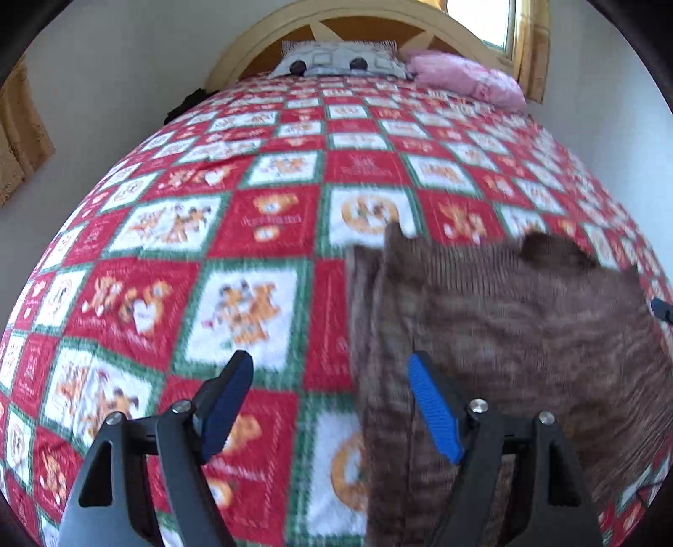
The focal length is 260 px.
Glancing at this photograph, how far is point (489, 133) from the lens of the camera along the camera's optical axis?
43.4 centimetres

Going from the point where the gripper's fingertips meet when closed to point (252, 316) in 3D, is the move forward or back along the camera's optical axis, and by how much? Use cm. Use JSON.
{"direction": "forward", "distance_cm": 3.7}

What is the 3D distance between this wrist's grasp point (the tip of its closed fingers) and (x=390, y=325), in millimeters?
39

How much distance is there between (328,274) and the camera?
0.18 metres

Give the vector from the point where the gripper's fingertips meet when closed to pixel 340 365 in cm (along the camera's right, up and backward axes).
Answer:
(0.7, -1.1, -1.6)

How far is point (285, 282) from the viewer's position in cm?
18.2

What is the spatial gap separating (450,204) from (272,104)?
547 millimetres

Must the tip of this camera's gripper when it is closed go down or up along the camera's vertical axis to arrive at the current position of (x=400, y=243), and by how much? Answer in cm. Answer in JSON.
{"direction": "up", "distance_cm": 6.6}

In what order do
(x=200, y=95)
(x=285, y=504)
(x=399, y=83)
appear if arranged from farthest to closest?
1. (x=200, y=95)
2. (x=399, y=83)
3. (x=285, y=504)

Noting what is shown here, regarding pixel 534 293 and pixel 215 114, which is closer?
pixel 534 293

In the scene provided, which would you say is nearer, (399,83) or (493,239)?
(493,239)

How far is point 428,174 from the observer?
26.6 centimetres

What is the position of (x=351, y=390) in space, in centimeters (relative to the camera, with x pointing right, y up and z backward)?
(1.3, -5.8, -13.8)

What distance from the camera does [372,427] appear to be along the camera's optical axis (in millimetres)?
115

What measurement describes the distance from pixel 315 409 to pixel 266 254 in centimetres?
12.1

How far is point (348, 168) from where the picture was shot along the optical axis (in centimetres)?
26.8

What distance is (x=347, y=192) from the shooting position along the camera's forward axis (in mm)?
238

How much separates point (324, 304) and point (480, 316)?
0.11m

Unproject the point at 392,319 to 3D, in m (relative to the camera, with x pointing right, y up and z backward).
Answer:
(0.036, -0.018, -0.143)

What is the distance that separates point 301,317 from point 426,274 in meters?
0.09

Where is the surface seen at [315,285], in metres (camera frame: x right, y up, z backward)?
(-0.009, 0.002, -0.180)

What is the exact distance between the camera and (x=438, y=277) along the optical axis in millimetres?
166

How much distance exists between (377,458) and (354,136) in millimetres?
398

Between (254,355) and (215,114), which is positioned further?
(215,114)

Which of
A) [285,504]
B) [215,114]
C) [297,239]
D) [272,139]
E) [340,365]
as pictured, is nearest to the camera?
[285,504]

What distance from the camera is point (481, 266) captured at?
0.576ft

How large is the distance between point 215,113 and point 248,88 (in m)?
0.36
